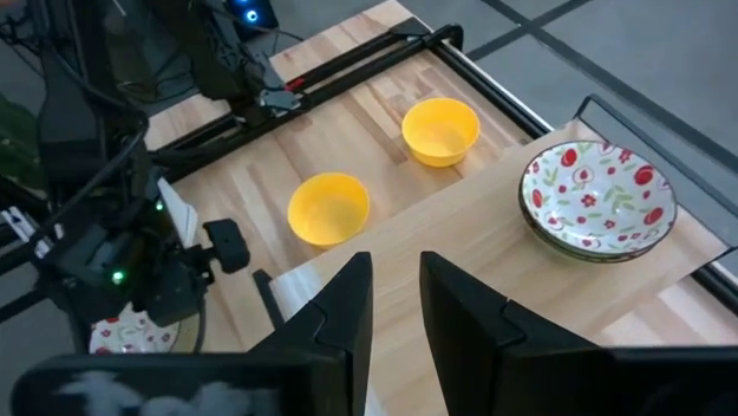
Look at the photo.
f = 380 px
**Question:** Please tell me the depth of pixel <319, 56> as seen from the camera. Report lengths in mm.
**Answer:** Approximately 788 mm

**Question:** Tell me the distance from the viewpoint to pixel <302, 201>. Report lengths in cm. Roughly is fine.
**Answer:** Approximately 57 cm

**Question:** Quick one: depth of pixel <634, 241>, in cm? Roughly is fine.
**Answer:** Approximately 31 cm

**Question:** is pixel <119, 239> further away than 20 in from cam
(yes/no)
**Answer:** No

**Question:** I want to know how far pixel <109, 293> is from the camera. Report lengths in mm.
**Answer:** Approximately 317 mm

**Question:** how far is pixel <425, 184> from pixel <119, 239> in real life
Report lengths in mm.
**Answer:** Approximately 416 mm

